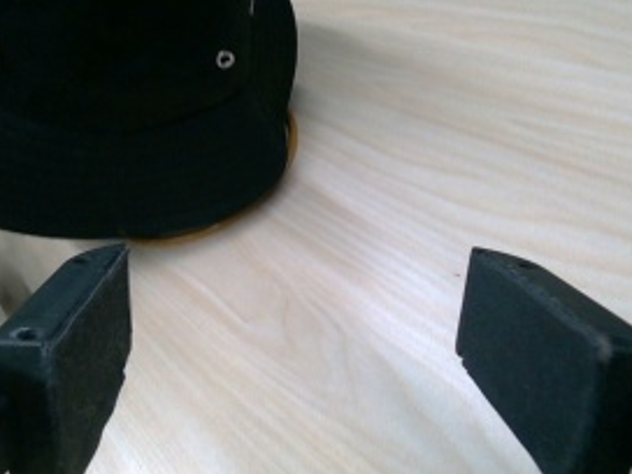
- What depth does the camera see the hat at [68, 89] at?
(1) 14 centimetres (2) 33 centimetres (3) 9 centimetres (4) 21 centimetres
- 4
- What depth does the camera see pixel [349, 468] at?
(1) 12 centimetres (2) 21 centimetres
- 2
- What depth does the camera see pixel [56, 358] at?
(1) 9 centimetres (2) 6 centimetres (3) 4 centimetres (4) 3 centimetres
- 2
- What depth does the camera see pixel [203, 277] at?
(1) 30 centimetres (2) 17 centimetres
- 1
